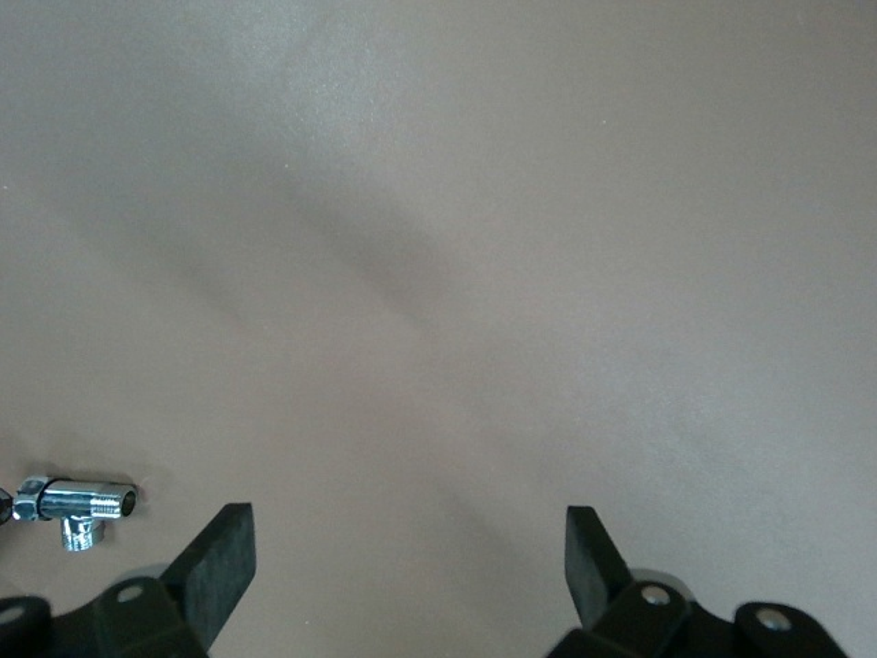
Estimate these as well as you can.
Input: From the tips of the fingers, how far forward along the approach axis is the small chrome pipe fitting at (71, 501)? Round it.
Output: 13 cm or so.
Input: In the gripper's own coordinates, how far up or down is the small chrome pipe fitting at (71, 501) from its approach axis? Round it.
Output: Go 4 cm down.
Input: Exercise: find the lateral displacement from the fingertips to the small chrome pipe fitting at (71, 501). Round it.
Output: Should be 20 cm left.
